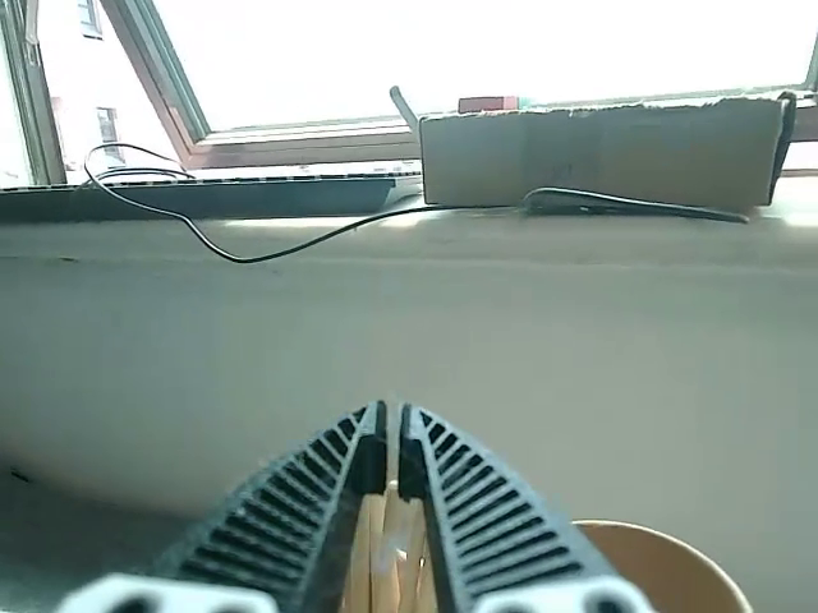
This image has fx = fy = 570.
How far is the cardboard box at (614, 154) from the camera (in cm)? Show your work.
Real size ≈ 17.7 cm
Opposite edges: (422, 154), (781, 154)
Size in pixels = 781 − 422 = 359 px
Distance = focal length × real size / size in pixels = 570 × 17.7 / 359 = 28.1 cm
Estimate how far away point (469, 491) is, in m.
0.098
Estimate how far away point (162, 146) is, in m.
0.779
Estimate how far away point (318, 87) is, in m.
0.735
